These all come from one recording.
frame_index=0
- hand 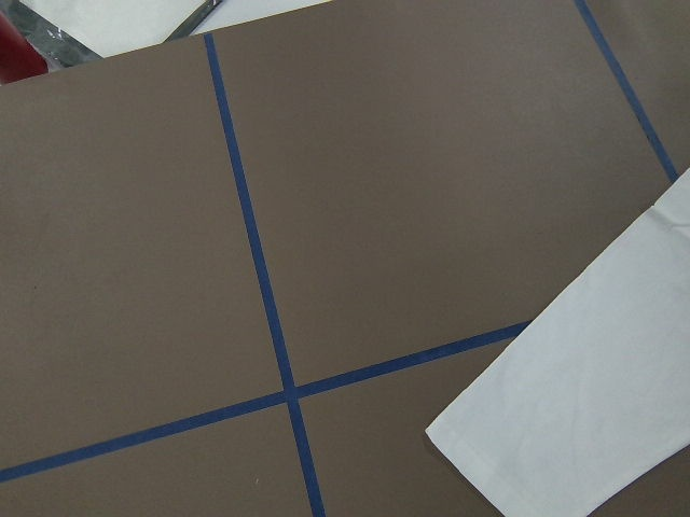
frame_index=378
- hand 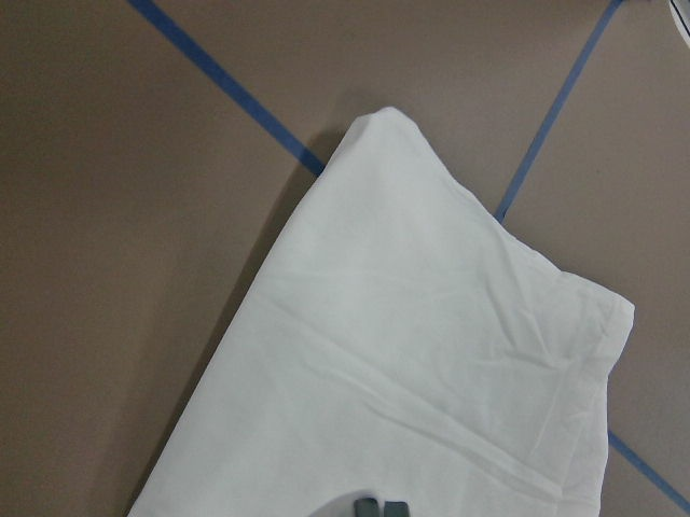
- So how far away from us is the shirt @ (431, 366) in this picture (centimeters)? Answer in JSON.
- {"value_cm": 35.5}
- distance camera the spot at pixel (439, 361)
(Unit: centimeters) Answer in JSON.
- {"value_cm": 35.9}
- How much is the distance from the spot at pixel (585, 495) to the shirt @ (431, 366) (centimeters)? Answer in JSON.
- {"value_cm": 19.8}
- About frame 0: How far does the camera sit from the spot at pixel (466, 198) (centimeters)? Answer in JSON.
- {"value_cm": 47.9}
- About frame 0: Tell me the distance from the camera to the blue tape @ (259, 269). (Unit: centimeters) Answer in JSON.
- {"value_cm": 46.6}
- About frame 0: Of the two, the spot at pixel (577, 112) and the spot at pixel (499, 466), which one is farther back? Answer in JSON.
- {"value": "spot at pixel (577, 112)"}
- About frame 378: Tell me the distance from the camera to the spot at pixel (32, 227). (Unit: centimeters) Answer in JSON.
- {"value_cm": 24.7}
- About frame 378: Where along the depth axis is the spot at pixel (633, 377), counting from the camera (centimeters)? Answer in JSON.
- {"value_cm": 46.2}
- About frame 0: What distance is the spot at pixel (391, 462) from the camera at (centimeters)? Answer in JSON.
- {"value_cm": 41.1}
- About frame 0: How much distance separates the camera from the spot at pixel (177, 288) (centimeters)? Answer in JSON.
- {"value_cm": 46.4}
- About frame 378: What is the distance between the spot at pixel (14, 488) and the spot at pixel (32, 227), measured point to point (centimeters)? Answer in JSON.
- {"value_cm": 12.6}
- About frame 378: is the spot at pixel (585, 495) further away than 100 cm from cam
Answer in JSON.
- {"value": false}
